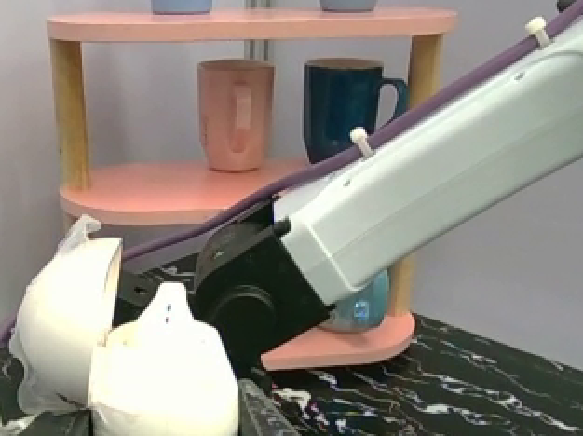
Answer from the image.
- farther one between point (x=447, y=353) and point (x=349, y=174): point (x=447, y=353)
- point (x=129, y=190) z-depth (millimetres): 739
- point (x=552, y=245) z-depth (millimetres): 890
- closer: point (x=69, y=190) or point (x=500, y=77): point (x=500, y=77)
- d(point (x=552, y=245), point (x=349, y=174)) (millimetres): 569
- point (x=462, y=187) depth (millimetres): 380
